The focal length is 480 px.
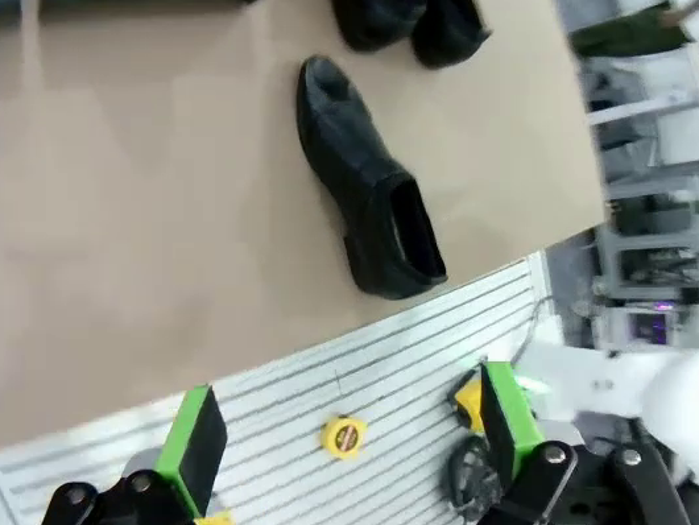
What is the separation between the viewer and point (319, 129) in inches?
18.38

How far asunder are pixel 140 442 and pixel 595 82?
9.453ft

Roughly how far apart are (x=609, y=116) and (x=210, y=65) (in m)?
2.30

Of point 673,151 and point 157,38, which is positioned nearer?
point 157,38

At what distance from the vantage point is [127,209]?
1.293 ft

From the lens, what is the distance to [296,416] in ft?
2.09

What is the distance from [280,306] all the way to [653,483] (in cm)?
42.1

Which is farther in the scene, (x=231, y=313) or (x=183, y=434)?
(x=231, y=313)

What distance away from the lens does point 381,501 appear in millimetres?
721

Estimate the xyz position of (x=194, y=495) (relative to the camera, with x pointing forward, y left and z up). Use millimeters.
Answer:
(112, 41, -62)

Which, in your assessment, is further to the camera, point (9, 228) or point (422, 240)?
point (422, 240)

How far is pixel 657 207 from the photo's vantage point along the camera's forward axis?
2455 millimetres

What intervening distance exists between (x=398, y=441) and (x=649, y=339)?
2.42 metres

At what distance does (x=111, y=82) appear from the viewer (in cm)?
38.2

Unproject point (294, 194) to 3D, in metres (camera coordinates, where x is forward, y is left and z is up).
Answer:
(0.489, 0.056, 0.070)

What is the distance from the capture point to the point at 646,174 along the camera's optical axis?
8.254ft

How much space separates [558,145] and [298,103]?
20.36 inches

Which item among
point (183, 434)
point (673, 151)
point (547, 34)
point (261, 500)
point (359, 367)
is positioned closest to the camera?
point (183, 434)

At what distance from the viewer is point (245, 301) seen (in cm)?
45.8

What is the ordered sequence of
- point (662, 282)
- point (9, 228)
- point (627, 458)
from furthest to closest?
point (662, 282) → point (9, 228) → point (627, 458)

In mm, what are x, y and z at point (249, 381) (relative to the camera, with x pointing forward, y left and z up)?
(603, 129, -156)

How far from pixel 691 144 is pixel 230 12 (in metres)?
3.71

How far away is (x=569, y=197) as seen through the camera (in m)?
0.79
